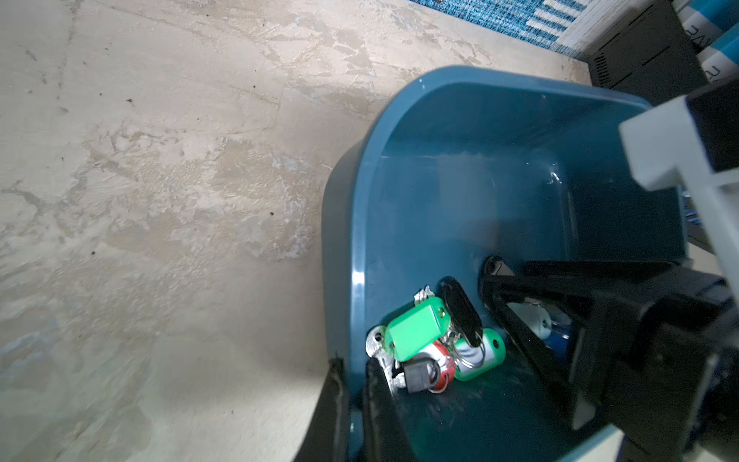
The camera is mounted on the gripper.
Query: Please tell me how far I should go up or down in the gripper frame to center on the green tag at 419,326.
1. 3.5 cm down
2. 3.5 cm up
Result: 1. 3.5 cm down
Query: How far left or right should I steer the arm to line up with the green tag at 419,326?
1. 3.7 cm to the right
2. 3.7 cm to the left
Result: 1. 3.7 cm to the right
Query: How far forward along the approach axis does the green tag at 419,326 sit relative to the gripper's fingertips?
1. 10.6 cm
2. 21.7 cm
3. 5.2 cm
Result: 3. 5.2 cm
